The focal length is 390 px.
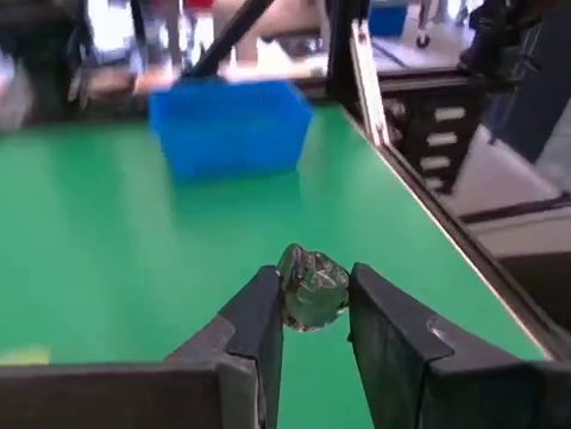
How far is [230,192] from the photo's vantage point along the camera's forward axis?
364 mm

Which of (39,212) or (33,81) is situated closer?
(39,212)

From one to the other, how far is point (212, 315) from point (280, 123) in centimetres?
19.6

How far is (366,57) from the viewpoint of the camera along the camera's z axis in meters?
0.47

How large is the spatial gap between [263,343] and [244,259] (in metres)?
0.23

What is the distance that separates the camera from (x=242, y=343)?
0.06 meters

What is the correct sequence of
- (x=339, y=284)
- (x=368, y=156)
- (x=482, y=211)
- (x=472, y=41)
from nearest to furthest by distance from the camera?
1. (x=339, y=284)
2. (x=368, y=156)
3. (x=472, y=41)
4. (x=482, y=211)

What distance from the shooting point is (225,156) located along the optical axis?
38.5 cm

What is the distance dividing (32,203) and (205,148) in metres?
0.16

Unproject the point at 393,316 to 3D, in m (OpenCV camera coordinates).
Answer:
(0.021, 0.020, 0.075)

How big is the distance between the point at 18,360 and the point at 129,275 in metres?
0.08

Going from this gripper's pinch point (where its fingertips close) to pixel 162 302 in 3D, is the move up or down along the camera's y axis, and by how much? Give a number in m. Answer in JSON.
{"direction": "down", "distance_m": 0.040}

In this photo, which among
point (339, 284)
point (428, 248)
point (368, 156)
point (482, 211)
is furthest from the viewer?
point (482, 211)

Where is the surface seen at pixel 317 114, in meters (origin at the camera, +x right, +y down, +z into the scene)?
(0.040, -0.127, 0.494)

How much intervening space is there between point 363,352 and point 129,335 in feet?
0.64

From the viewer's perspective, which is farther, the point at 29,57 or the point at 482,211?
the point at 482,211

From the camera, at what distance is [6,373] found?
0.04m

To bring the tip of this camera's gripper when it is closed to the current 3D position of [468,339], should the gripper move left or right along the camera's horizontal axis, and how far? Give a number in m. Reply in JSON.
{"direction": "right", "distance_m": 0.022}

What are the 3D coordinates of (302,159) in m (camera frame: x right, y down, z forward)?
(0.018, -0.059, 0.414)

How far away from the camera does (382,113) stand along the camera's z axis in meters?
0.46

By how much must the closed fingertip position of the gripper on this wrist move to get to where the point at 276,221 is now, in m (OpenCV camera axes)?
(-0.017, -0.014, 0.225)

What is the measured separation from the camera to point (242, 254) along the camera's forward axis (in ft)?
0.99

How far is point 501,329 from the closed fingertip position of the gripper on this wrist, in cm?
19.9

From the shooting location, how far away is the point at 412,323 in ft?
0.23

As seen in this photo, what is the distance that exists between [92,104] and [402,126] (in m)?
0.41

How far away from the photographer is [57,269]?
11.06 inches

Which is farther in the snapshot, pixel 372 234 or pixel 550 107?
pixel 550 107
